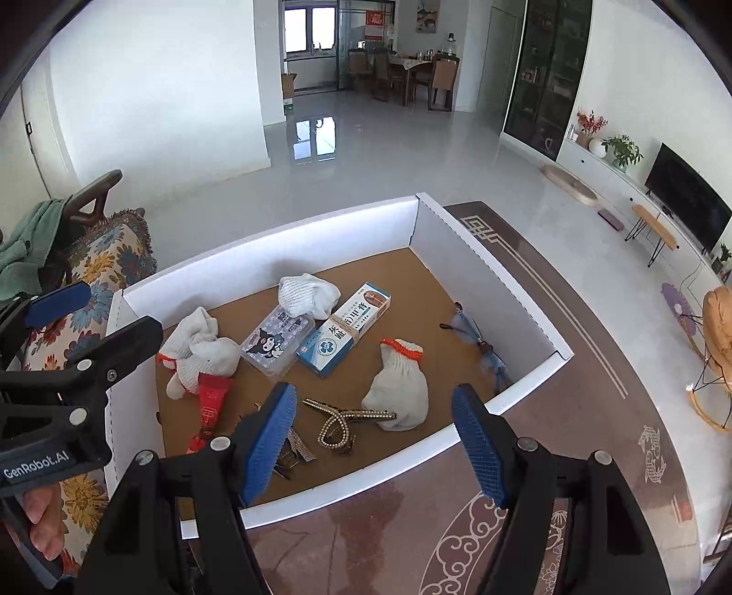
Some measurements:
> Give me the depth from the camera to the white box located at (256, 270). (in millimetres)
Roughly 360 mm.
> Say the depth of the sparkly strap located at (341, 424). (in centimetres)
Roughly 25.8 cm.
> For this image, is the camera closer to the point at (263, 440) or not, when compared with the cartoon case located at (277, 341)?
Yes.
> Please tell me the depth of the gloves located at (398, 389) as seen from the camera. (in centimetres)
Roughly 28.1 cm.
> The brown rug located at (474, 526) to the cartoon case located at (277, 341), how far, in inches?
Roughly 12.0 in.
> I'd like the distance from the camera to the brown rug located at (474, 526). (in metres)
Roughly 0.218 m.
